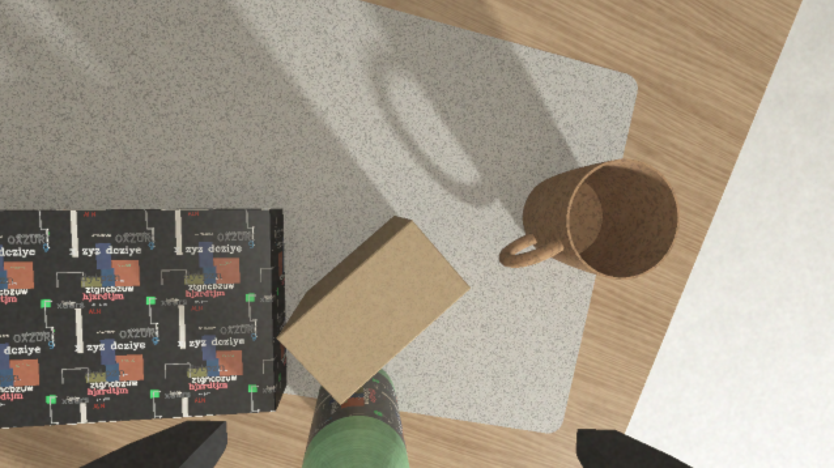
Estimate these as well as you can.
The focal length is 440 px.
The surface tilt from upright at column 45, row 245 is 90 deg.
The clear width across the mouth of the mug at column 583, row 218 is 3.1 inches.
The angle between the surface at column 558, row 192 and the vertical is 1 deg.
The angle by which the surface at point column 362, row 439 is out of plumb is 31 deg.
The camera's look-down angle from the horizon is 82 deg.
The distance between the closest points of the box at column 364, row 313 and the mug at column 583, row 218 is 1.7 inches.
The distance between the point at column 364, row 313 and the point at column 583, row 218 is 9.4 inches.
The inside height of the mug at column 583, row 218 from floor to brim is 3.5 inches.
